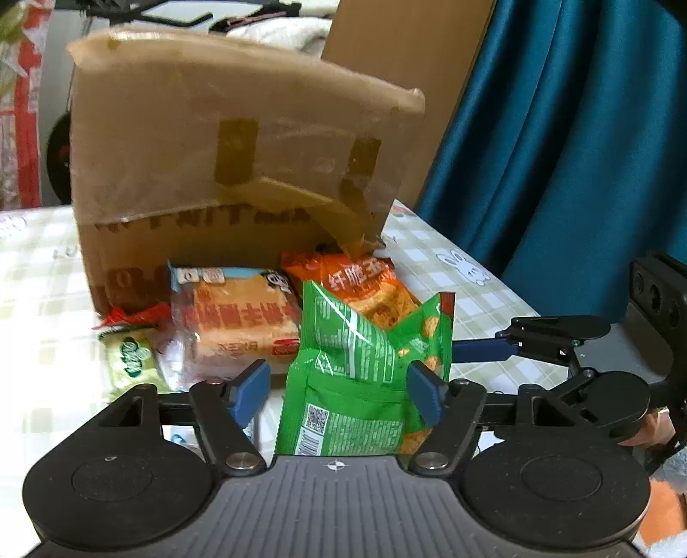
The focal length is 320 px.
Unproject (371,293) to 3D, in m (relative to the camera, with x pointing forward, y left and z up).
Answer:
(0.270, -0.025, -0.003)

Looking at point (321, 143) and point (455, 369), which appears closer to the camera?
point (321, 143)

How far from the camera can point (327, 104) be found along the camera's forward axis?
0.693 ft

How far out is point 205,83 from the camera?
0.160 metres

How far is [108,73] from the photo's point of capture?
4.75 inches

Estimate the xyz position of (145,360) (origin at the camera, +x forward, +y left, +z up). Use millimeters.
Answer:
(202, 145, -52)

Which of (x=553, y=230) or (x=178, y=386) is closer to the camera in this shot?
(x=178, y=386)

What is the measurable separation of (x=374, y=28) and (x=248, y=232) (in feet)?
1.846

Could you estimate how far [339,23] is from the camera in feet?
1.604

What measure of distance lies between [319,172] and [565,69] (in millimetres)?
585

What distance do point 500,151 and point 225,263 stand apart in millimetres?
610

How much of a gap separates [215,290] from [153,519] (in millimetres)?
192

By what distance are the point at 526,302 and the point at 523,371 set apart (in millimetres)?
191

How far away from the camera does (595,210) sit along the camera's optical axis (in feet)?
1.350

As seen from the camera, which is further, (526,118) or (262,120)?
(526,118)

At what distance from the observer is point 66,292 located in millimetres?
220

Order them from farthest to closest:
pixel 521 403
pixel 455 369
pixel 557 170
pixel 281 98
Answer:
pixel 557 170 → pixel 455 369 → pixel 281 98 → pixel 521 403

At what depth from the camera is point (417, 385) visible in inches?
4.62

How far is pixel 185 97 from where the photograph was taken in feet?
0.523

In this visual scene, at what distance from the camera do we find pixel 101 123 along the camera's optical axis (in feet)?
0.457

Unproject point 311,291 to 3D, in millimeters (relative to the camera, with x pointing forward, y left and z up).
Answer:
(164, 16, -1)

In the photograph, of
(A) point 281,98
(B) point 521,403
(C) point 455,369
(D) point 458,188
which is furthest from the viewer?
(D) point 458,188

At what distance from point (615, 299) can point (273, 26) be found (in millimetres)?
976
